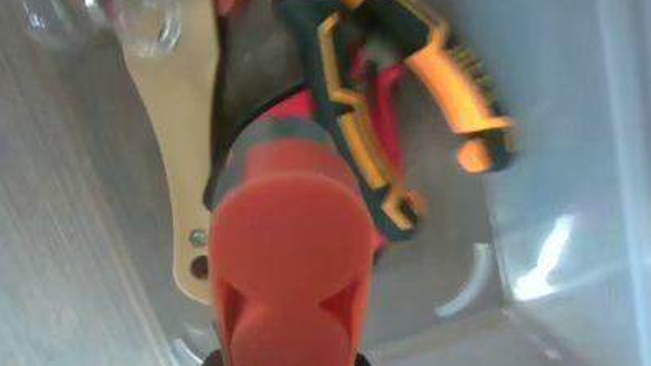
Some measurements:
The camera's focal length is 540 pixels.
How far away from the viewer does the spot at pixel (478, 266) sit? approximately 253 millimeters
How far from the camera would you say the spot at pixel (491, 22) is? approximately 226 millimeters
Along the viewing direction, how far away is the spot at pixel (491, 328)? approximately 263 millimeters
What's the depth of the spot at pixel (483, 127) in this frame? approximately 199 millimeters
Of the spot at pixel (521, 94) and the spot at pixel (371, 55), which sits deeper in the scene? the spot at pixel (521, 94)
Guess how far the spot at pixel (65, 53) is from the lens. approximately 202 millimeters
Judging from the image, how far is the spot at pixel (491, 328) from the spot at pixel (521, 94)? approximately 111 millimeters
